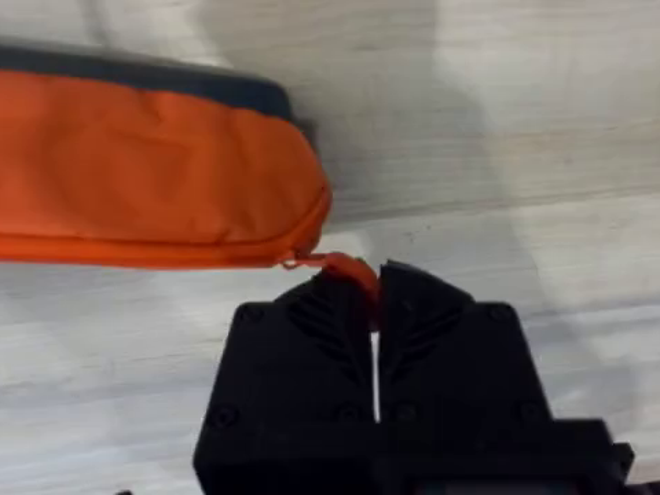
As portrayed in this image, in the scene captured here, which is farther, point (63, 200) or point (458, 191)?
point (458, 191)

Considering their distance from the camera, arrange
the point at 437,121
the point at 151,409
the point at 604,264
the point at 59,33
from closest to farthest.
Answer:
the point at 59,33
the point at 437,121
the point at 604,264
the point at 151,409

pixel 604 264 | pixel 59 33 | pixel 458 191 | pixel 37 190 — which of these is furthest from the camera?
pixel 604 264

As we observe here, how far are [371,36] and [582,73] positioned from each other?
0.109 meters

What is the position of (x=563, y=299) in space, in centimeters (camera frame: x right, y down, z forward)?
(15.4, 3.4, 32.2)

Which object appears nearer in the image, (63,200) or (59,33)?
(63,200)

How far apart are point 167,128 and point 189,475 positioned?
0.927 feet

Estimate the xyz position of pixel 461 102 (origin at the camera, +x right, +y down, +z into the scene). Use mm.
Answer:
(66, -73, 246)

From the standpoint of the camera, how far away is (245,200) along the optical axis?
0.657 feet

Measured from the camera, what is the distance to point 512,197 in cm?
27.8

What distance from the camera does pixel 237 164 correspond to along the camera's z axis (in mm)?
202

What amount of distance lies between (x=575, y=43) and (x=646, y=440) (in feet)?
1.195

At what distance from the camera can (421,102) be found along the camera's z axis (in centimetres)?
24.4

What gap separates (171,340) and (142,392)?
0.049m

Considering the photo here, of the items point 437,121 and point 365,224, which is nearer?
point 437,121

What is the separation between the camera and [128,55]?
0.224 metres

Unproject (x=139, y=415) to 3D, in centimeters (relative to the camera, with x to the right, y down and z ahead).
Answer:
(-12.5, 11.2, 34.7)

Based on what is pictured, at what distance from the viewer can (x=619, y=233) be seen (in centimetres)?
29.7

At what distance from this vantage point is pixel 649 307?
0.334 metres

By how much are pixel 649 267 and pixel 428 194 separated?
166 mm

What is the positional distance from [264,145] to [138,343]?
0.173 metres

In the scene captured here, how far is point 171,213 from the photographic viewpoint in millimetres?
172

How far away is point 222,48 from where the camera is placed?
22.5cm
